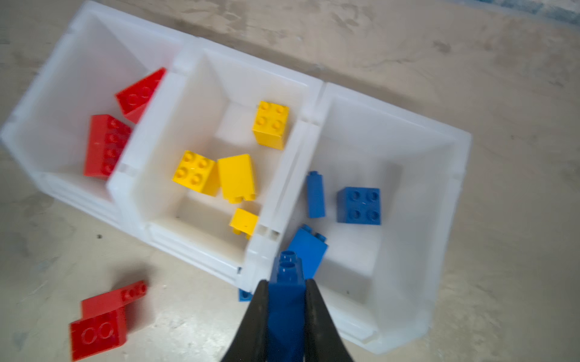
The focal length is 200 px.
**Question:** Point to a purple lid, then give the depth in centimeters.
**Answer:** I can't spot any purple lid.

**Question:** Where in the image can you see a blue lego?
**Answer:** (287, 301)

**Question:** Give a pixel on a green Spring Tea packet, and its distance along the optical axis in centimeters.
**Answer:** I'd need a view that shows the green Spring Tea packet, and this one doesn't.

